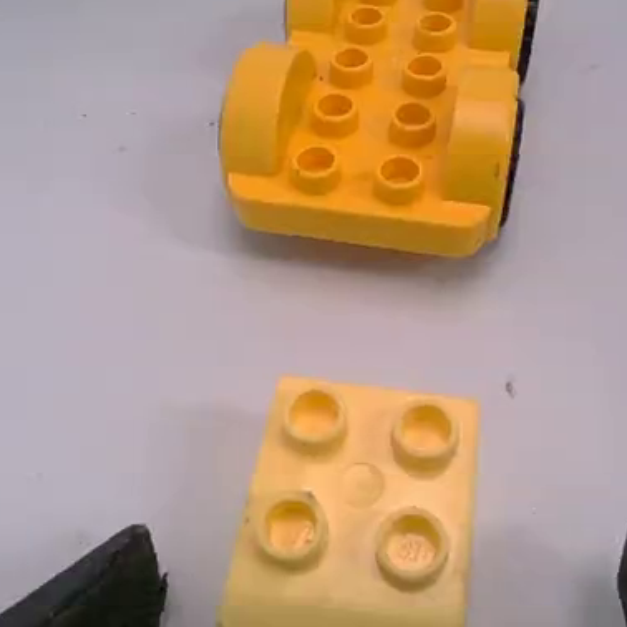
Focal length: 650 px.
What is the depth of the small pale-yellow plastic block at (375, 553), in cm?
8.3
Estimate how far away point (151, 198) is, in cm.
14.9
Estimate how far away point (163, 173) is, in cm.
15.3
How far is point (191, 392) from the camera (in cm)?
12.2
